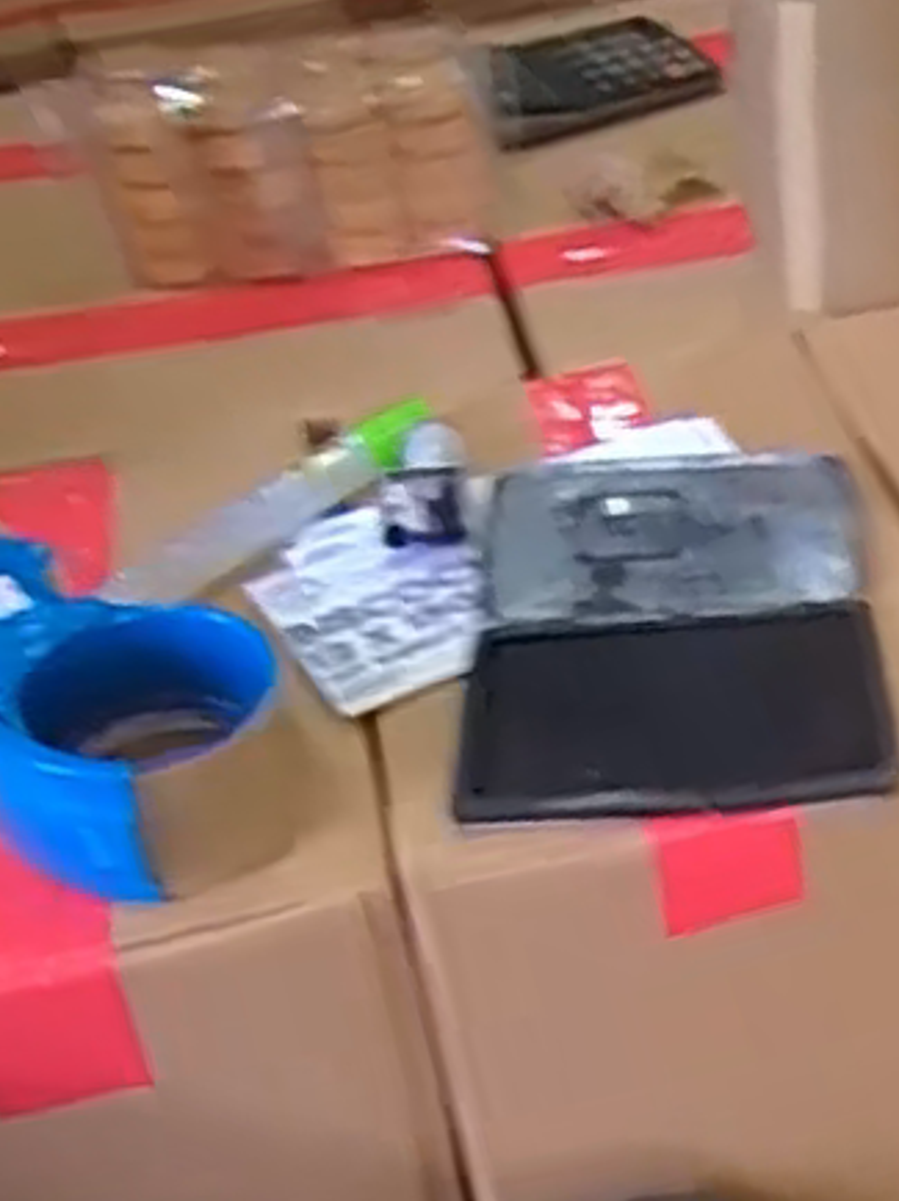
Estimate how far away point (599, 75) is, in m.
0.961
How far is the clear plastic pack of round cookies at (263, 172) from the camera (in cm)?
83.8
